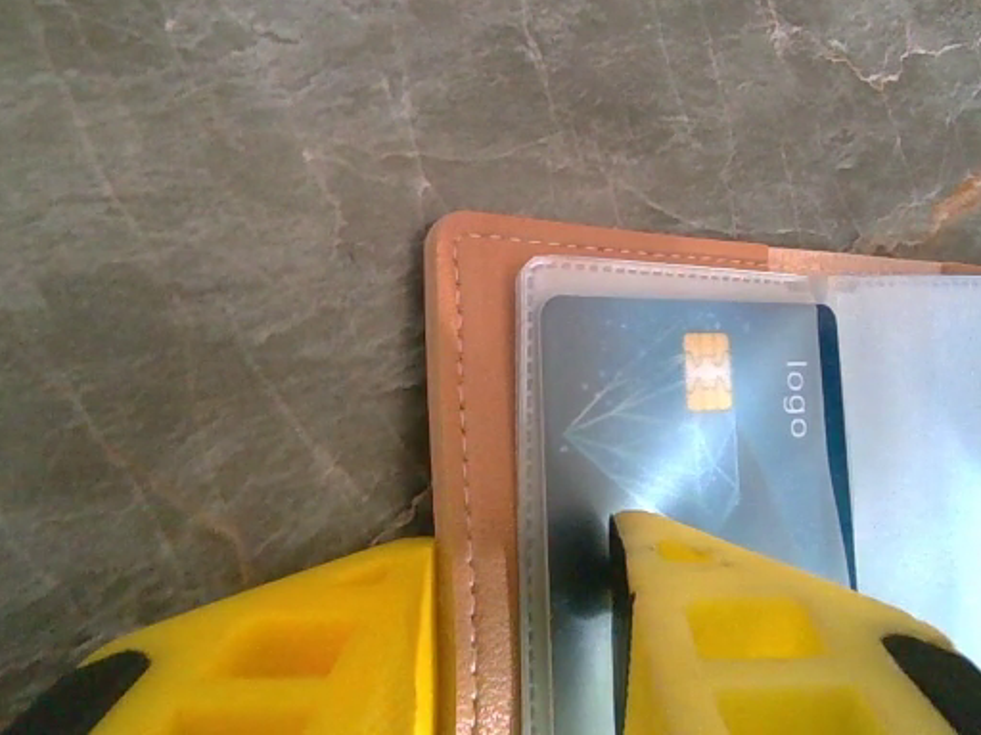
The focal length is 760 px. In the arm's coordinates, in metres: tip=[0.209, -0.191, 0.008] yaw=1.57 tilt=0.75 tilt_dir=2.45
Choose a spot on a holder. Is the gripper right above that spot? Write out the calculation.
Holder: pixel (464, 391)
Where the gripper would land: (532, 556)
Gap right in the image ≈ -0.009 m
Gap up in the image ≈ 0.021 m
Image right, in the arm's axes = (cos(yaw), sin(yaw)) = (cos(1.57), sin(1.57)) = (0.001, 1.000)
Image up, in the arm's axes = (-sin(yaw), cos(yaw)) = (-1.000, 0.001)
Move = gap right × image right + gap up × image up = -0.009 × (0.001, 1.000) + 0.021 × (-1.000, 0.001) = (-0.021, -0.009) m
Goal = tip + move = (0.209, -0.191) + (-0.021, -0.009) = (0.188, -0.200) m
Distance to move = √((-0.021)² + (-0.009)²) = 0.023 m
Lined up (within 0.02 m)? 0.023 ≥ 0.02, so no
